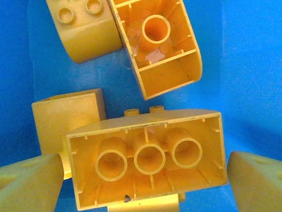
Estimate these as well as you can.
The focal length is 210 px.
Query: How far apart are the fingertips and the long yellow lego seen at 143,164, in m? Answer in a sentence.
Result: Measured at the fingertips, my distance to the long yellow lego seen at 143,164 is 0.007 m.
